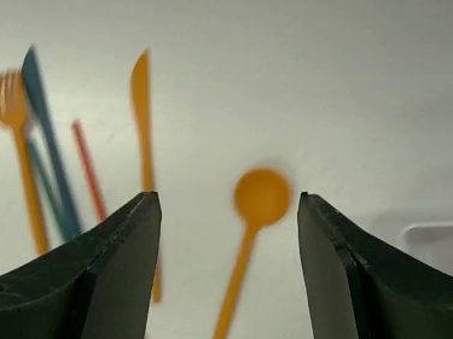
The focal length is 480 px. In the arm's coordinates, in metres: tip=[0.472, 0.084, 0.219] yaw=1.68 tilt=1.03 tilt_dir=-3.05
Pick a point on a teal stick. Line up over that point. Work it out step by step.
Teal stick: pixel (39, 165)
Going straight down, the gripper lands at: (221, 214)
Offset right in the picture ≈ -0.138 m
Offset up in the picture ≈ 0.035 m
Picture right, in the arm's axes = (cos(yaw), sin(yaw)) = (cos(1.68), sin(1.68)) = (-0.109, 0.994)
Picture up, in the arm's axes = (-sin(yaw), cos(yaw)) = (-0.994, -0.109)
Move = offset right × picture right + offset up × picture up = -0.138 × (-0.109, 0.994) + 0.035 × (-0.994, -0.109) = (-0.020, -0.141) m
Target = tip + move = (0.472, 0.084) + (-0.020, -0.141) = (0.452, -0.057) m
Distance to move = √((-0.020)² + (-0.141)²) = 0.142 m
Lined up to begin with (within 0.02 m)? 0.142 ≥ 0.02, so no
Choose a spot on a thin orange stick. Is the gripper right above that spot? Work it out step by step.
Thin orange stick: pixel (98, 204)
Going straight down, the gripper lands at: (221, 214)
Offset right in the picture ≈ -0.092 m
Offset up in the picture ≈ 0.007 m
Picture right, in the arm's axes = (cos(yaw), sin(yaw)) = (cos(1.68), sin(1.68)) = (-0.109, 0.994)
Picture up, in the arm's axes = (-sin(yaw), cos(yaw)) = (-0.994, -0.109)
Move = offset right × picture right + offset up × picture up = -0.092 × (-0.109, 0.994) + 0.007 × (-0.994, -0.109) = (0.003, -0.092) m
Target = tip + move = (0.472, 0.084) + (0.003, -0.092) = (0.475, -0.008) m
Distance to move = √(0.003² + (-0.092)²) = 0.092 m
Lined up (within 0.02 m)? 0.092 ≥ 0.02, so no
